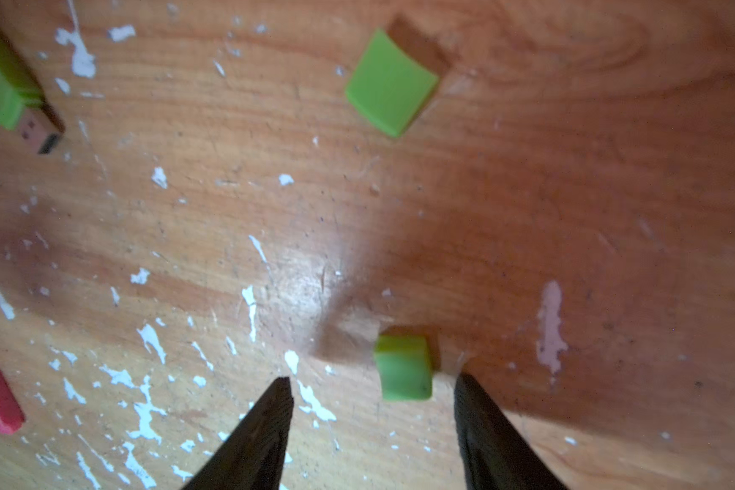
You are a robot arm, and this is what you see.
What's the actual width across the green cover at (389, 87)? Say it as you would aloud.
Two centimetres
